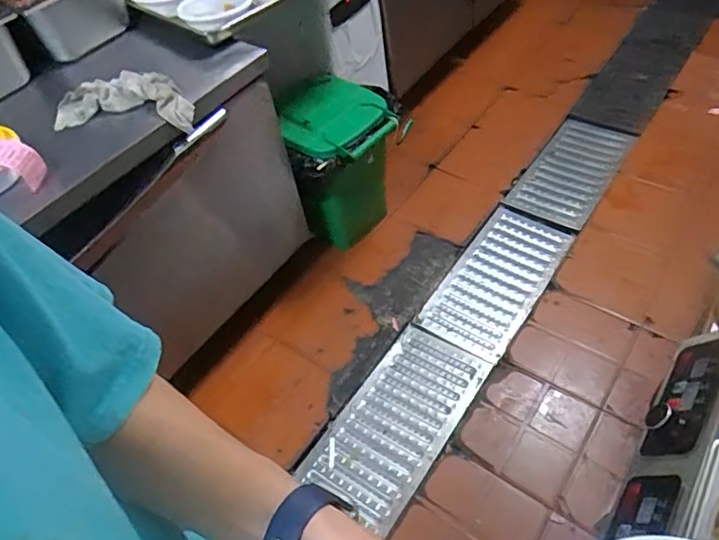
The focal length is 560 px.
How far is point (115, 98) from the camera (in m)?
1.130
